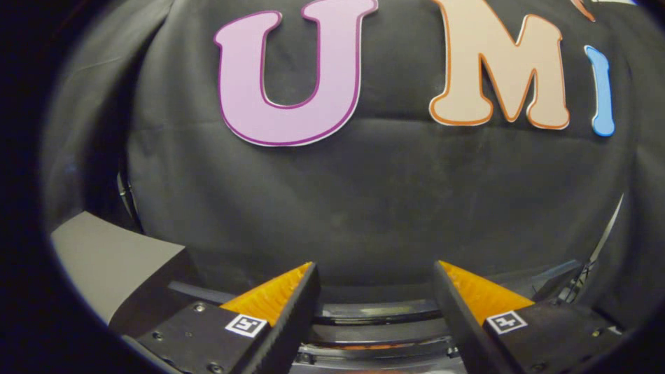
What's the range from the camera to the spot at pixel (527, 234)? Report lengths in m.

~0.346 meters.

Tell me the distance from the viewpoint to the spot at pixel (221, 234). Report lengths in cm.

~44.7 centimeters.

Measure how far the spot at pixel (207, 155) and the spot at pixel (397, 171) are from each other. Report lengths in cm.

~35.2 centimeters.

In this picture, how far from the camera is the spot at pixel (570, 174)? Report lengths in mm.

~290 millimeters.

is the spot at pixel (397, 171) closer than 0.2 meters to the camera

No.

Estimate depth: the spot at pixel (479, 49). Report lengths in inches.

~9.4 inches.

